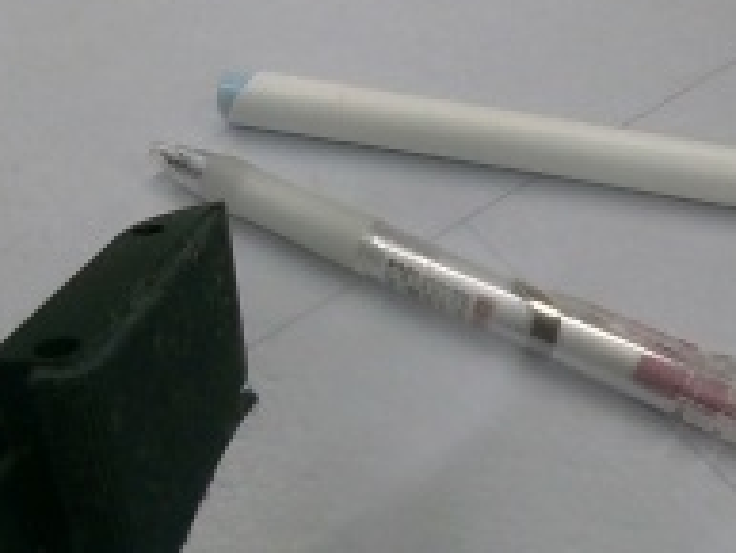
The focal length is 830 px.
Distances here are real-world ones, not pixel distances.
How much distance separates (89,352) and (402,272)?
0.309ft

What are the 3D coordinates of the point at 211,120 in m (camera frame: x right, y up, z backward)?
(-0.035, 0.036, -0.201)

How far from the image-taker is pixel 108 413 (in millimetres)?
76

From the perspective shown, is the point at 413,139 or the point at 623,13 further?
the point at 623,13

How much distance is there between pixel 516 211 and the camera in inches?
7.20

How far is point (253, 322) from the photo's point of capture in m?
0.168

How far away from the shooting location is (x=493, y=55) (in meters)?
0.213

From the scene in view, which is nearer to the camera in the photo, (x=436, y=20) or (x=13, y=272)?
(x=13, y=272)

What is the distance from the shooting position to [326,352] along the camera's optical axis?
0.163m

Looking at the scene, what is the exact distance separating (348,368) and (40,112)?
100 mm

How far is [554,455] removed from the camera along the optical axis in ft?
0.486

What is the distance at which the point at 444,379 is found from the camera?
158mm

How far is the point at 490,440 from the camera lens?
0.494ft

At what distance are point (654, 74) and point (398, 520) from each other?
0.133 meters

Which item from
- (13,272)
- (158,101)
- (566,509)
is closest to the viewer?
(566,509)

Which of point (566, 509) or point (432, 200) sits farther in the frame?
point (432, 200)

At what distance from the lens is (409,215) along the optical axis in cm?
18.3

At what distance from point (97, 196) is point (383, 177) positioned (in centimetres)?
6.2

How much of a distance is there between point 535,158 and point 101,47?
0.111 meters

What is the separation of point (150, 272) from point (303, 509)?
0.067m

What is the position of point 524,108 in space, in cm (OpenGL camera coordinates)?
(3.8, 4.1, -20.2)

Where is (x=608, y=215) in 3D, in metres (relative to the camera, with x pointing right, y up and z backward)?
(0.054, 0.014, -0.181)

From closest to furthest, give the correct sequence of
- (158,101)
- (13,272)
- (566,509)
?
1. (566,509)
2. (13,272)
3. (158,101)
